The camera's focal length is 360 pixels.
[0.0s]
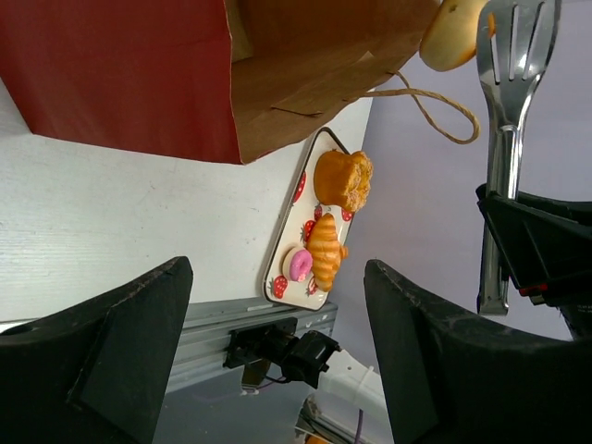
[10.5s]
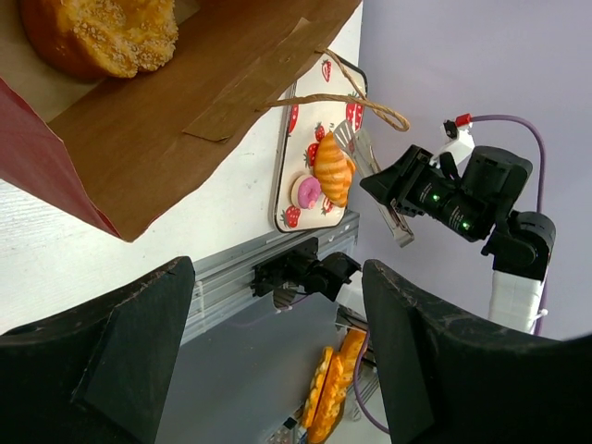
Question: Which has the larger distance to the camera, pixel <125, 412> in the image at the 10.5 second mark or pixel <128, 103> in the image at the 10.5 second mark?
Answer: pixel <128, 103> in the image at the 10.5 second mark

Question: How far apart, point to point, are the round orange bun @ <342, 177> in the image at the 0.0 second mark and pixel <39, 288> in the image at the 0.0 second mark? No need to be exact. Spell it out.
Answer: fifty-two centimetres

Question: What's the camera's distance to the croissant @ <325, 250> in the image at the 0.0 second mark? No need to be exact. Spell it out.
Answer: seventy-four centimetres

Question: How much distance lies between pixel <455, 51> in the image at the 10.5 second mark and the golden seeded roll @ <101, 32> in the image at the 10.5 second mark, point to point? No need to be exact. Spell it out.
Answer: sixty-seven centimetres

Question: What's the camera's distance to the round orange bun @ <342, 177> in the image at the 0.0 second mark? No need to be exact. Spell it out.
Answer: seventy centimetres

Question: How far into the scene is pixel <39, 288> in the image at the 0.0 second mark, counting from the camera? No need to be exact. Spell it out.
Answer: thirty-six centimetres

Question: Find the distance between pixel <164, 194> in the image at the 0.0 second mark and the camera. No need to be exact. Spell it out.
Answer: forty-six centimetres

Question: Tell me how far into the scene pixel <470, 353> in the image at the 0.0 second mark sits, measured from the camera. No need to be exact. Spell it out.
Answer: six centimetres

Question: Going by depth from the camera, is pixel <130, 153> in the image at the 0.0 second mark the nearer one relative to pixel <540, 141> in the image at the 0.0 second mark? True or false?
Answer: true

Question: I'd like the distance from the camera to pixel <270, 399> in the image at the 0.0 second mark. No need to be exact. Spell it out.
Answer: seventy-eight centimetres

